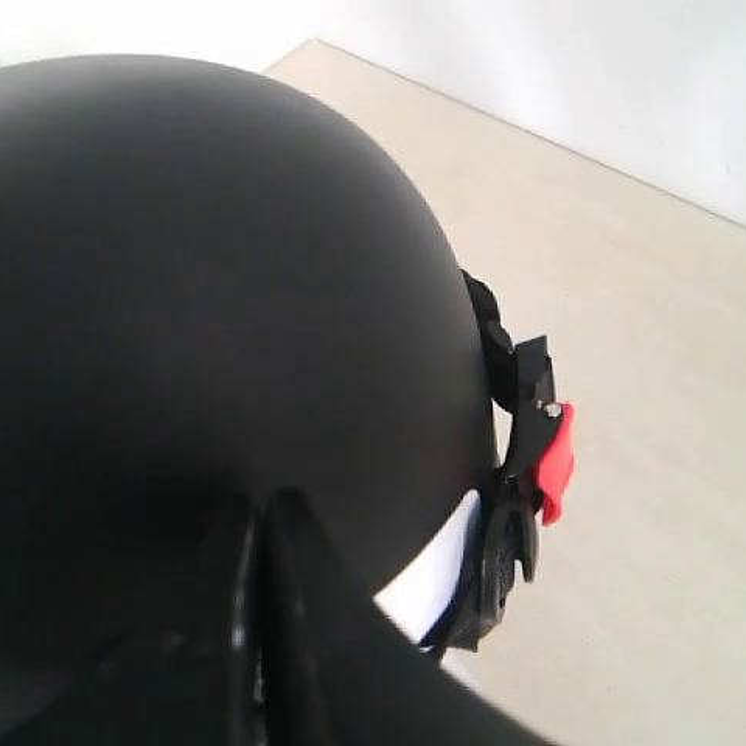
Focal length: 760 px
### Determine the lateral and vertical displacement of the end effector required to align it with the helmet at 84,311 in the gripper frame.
It's 28 millimeters left and 35 millimeters up in the gripper's frame.

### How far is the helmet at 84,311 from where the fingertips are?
About 47 millimeters straight-line.

